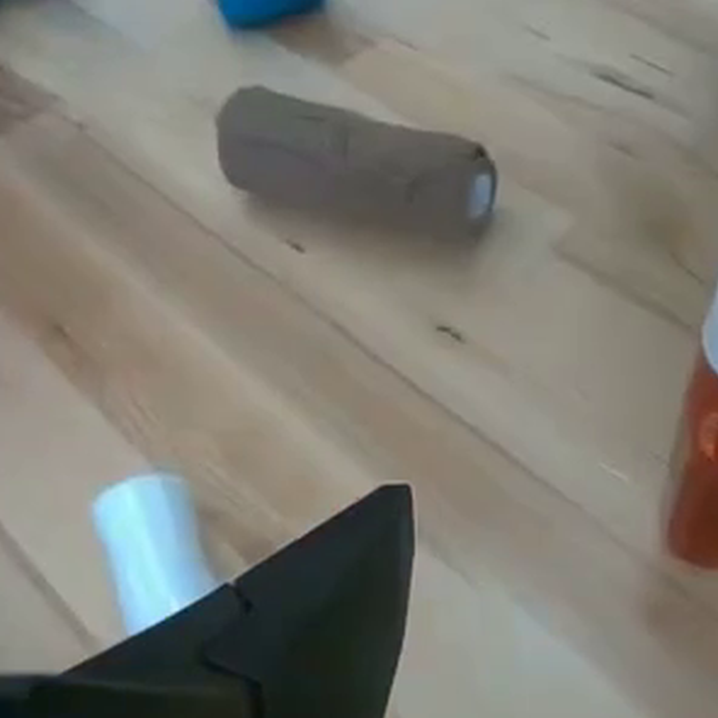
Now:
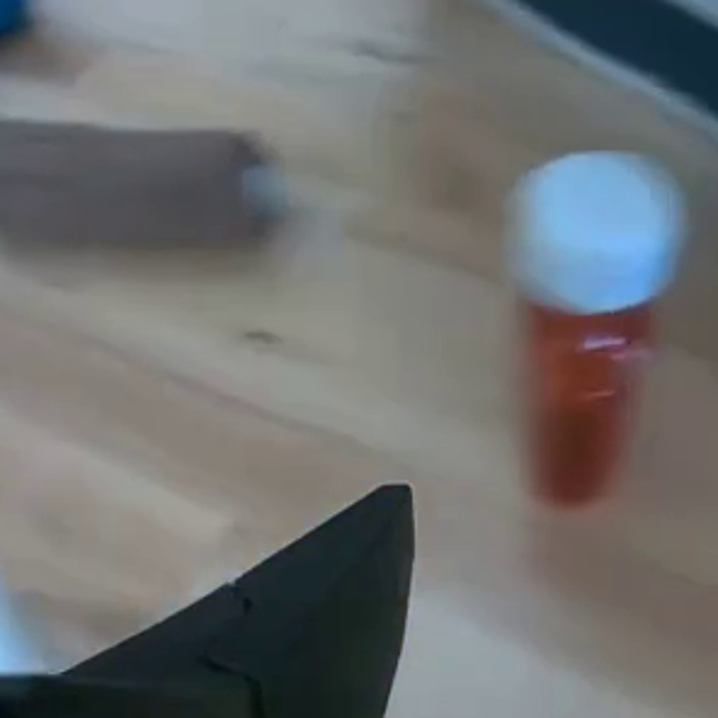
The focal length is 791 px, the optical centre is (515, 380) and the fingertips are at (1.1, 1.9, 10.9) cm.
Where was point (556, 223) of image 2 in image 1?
out of view
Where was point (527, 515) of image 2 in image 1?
[655, 565]
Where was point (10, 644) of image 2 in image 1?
[187, 551]
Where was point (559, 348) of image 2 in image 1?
[715, 419]
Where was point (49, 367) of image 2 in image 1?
[269, 318]
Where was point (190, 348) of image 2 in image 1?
[388, 328]
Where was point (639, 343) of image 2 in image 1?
out of view
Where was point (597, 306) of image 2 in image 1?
out of view
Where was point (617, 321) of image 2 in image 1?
out of view
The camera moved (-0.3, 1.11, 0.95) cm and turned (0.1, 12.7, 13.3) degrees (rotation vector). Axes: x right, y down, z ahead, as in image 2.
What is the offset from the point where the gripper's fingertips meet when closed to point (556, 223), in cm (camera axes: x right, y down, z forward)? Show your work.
In image 1: out of view, so can't triangulate
Estimated depth ≈ 15.2 cm
Right of the camera = (x − centre x) × depth ÷ focal length = (556 − 515) × 15.2 ÷ 791 = 0.8 cm
Down from the camera = (y − centre y) × depth ÷ focal length = (223 − 380) × 15.2 ÷ 791 = -3.0 cm
Offset = (right, down, depth) − fingertips = (0.8, -3.0, 15.2) − (1.1, 1.9, 10.9) = (-0.3, -4.9, 4.3) cm
Between the fingers? no
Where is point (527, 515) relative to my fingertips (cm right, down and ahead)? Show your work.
In image 1: (655, 565)
Lens distortion: small
Corrected for the turn = (655, 565) rotated by (-0.1, -12.7, -13.3) degrees = (518, 546)
Parallax in y = 546 − 515 = 31 px
Pixels from centre = 546 − 380 = 166 px
Depth = (focal length × move down − pixels from centre × move ahead) ÷ parallax = (791 × 1.11 − 166 × 0.95) ÷ 31 = (878.01 − 157.7) ÷ 31 = 720.31 ÷ 31 = 23.2 cm
Right of the camera = (x − centre x) × depth ÷ focal length = (527 − 515) × 23.2 ÷ 791 = 0.4 cm
Down from the camera = (y − centre y) × depth ÷ focal length = (515 − 380) × 23.2 ÷ 791 = 4.0 cm
Offset = (right, down, depth) − fingertips = (0.4, 4.0, 23.2) − (1.1, 1.9, 10.9) = (-0.7, 2.1, 12.3) cm
Between the fingers? no
